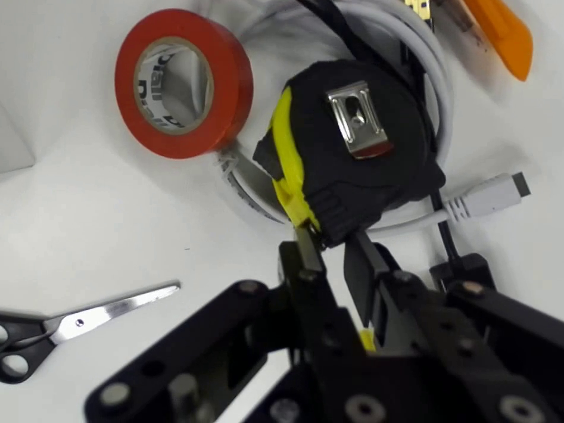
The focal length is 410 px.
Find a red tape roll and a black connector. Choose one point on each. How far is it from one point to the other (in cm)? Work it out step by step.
Red tape roll: pixel (233, 95), depth ≈ 17.9 cm
Black connector: pixel (462, 273), depth ≈ 21.6 cm
Difference in the image plane ≈ 14.7 cm
Depth difference = 21.6 - 17.9 = 3.7 cm
Straight-line distance = √(difference in the image plane² + depth difference²) = √(14.7² + 3.7²) = 15.2 cm
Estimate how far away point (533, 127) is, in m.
0.203
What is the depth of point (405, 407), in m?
0.073
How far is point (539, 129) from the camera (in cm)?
20.3
